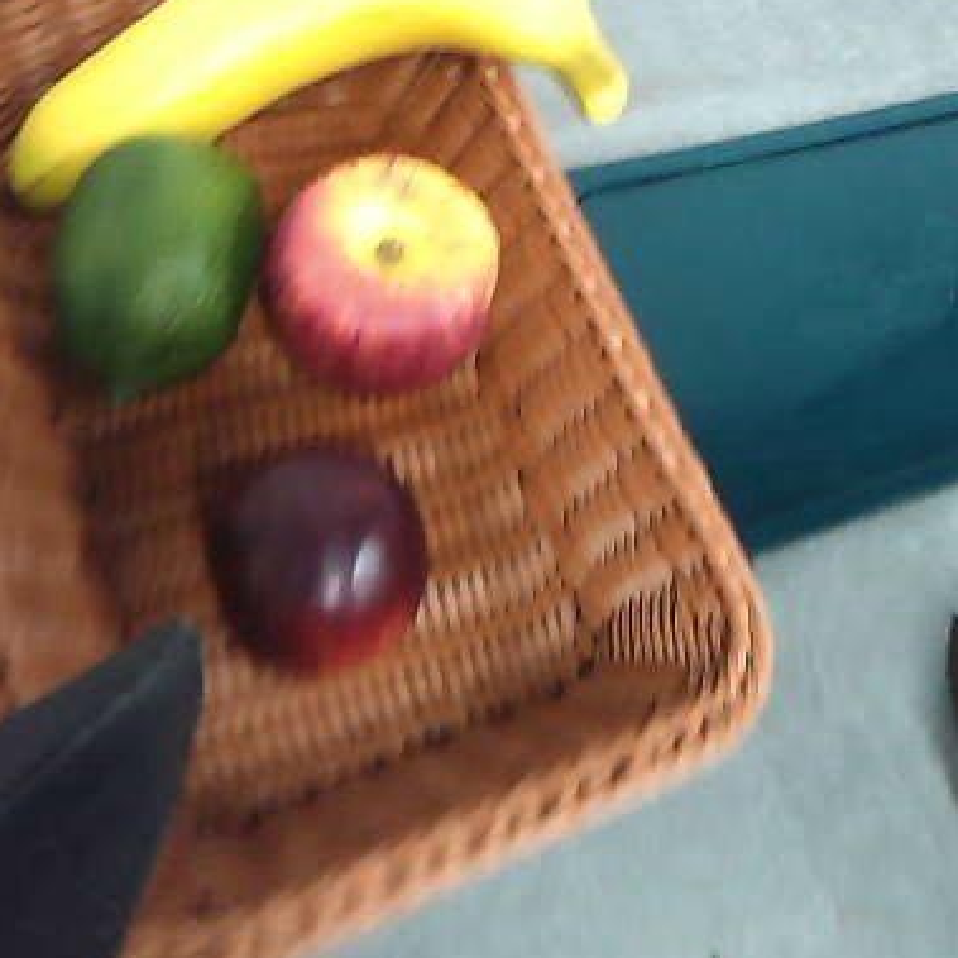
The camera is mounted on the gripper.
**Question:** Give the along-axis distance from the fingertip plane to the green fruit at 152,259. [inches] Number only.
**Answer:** 8.3

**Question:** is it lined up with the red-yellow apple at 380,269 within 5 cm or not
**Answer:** no

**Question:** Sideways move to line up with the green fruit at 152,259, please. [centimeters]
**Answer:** left by 12.2

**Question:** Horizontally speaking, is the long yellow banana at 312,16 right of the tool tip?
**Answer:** no

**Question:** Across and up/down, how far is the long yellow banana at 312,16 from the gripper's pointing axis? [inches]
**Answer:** left by 3.3 / up by 1.9

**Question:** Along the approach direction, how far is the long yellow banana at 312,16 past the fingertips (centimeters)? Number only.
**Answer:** 26.9

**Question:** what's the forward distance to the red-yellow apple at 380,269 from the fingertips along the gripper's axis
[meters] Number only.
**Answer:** 0.213

